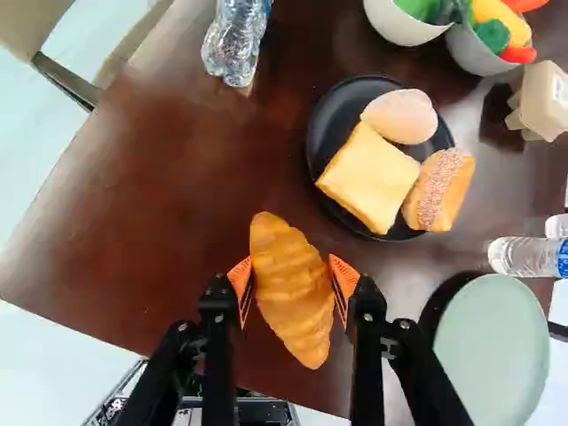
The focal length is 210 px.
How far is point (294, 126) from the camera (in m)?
0.300
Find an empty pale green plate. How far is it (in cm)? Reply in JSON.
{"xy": [494, 347], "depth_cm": 32.6}
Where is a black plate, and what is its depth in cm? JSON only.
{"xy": [321, 143], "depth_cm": 29.8}
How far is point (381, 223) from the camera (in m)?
0.271
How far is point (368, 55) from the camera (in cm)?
34.4
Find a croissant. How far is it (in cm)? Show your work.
Position in the image: (297, 297)
Edge pixels: (256, 294), (330, 285)
Apparent size = sqrt((330 - 256)^2 + (294 - 285)^2) = 75 px
Actual size ≈ 5.9 cm
Depth = focal length * actual size / apparent size = 210 * 5.9 / 75 = 16.5 cm
